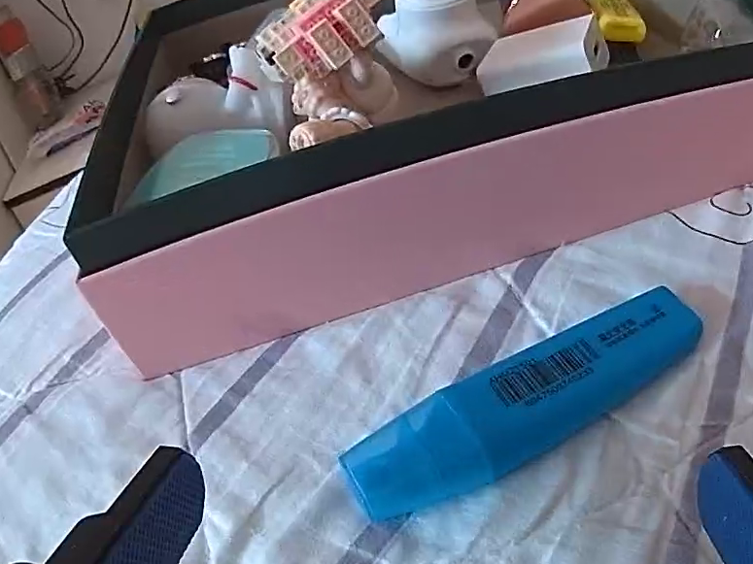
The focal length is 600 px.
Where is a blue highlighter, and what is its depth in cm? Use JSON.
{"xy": [477, 430], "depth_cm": 13.3}
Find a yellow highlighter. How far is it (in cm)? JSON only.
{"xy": [617, 14], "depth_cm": 25.6}
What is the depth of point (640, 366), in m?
0.147
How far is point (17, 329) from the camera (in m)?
0.195
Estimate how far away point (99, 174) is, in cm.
17.4
